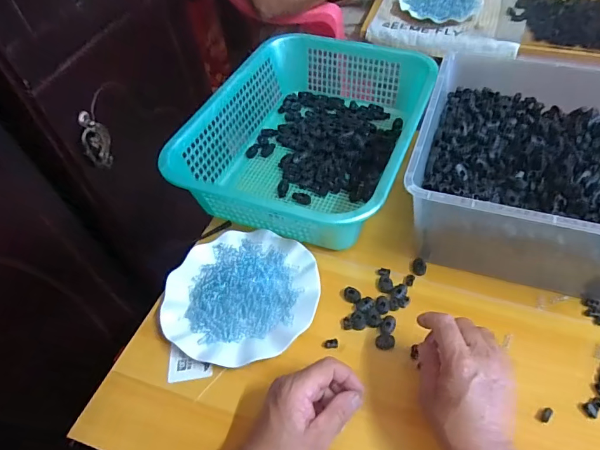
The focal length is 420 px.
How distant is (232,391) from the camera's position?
1.478 feet

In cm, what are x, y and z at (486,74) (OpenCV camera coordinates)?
(26.7, -21.4, 59.6)

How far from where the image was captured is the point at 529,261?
1.494 ft

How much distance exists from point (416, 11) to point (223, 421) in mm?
887

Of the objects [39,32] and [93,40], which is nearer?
[39,32]

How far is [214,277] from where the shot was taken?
0.526 m

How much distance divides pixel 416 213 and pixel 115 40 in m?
0.515

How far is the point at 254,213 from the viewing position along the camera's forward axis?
0.562 metres

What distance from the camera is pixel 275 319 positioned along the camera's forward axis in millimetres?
492

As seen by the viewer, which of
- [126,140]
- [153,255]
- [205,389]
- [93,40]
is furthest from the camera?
[153,255]

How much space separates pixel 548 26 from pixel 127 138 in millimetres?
857

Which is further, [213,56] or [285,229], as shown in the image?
[213,56]

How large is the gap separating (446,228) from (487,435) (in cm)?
22.4

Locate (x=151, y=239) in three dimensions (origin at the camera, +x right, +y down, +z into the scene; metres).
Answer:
(-0.283, 0.031, 0.834)

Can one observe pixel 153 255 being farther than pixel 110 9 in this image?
Yes

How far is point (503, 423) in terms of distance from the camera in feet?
1.062

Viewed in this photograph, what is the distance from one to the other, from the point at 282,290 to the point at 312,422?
0.587 feet

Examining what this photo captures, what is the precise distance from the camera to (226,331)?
19.16 inches

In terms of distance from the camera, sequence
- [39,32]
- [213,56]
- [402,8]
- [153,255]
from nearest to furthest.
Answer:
[39,32] < [153,255] < [402,8] < [213,56]

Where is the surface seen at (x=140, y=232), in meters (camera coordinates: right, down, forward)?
(-0.294, 0.016, 0.807)

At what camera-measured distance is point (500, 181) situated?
51.0cm

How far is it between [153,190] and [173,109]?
0.523 ft

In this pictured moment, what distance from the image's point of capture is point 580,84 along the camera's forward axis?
0.557 m
